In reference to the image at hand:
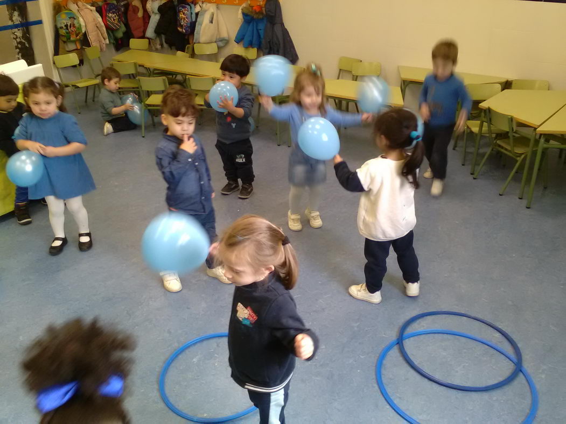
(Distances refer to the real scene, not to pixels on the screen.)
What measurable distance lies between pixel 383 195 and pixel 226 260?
1151 millimetres

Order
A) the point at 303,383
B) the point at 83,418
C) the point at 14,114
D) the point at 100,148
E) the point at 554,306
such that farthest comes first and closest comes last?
the point at 100,148 → the point at 14,114 → the point at 554,306 → the point at 303,383 → the point at 83,418

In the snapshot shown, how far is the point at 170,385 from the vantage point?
2.25 m

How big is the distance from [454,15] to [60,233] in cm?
442

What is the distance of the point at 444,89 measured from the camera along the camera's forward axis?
373 centimetres

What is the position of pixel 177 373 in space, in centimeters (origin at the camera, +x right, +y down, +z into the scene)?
(-51, 79, 232)

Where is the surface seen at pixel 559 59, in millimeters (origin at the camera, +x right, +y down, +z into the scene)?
(2715, -1492, 4668)

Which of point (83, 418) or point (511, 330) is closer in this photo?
point (83, 418)

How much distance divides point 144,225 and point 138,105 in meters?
2.33

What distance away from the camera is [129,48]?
781cm

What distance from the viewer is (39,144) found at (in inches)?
113

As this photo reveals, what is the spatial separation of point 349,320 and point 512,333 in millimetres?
866

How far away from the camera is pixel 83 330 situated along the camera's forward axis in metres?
1.11

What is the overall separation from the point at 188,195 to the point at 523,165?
3383mm

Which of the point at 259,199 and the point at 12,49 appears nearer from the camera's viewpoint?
the point at 259,199

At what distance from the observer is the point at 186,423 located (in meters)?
2.07

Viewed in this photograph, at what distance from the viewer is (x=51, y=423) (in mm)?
1082

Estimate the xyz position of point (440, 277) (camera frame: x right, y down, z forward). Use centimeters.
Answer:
(99, 41, 299)

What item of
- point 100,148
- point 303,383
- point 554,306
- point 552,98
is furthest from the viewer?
point 100,148

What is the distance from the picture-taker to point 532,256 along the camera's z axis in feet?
10.4

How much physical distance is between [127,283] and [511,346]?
2233mm

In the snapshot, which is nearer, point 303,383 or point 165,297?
point 303,383

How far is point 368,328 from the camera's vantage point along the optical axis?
8.50 ft
